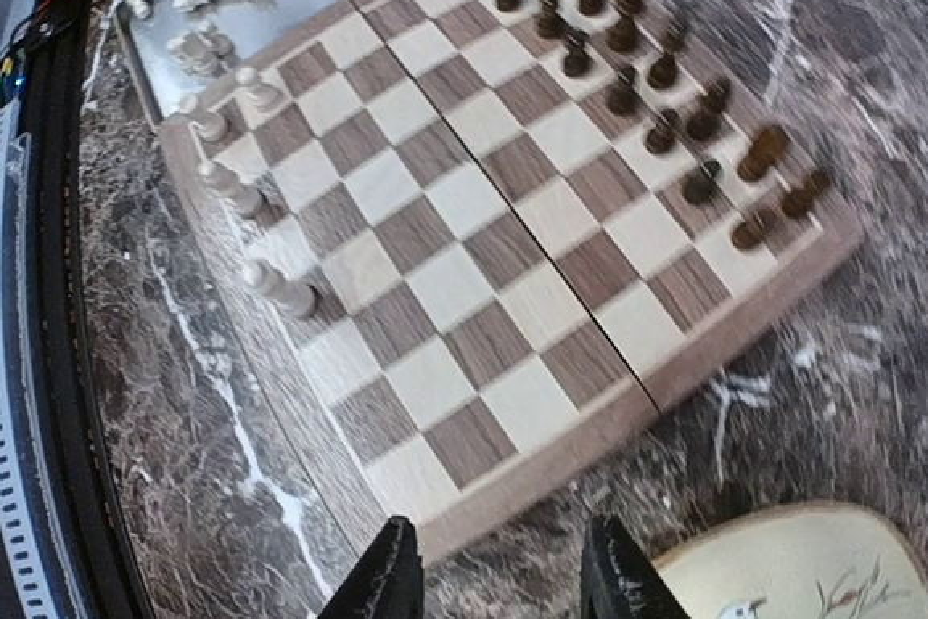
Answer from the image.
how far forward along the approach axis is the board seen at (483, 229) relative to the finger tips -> 16.8 cm
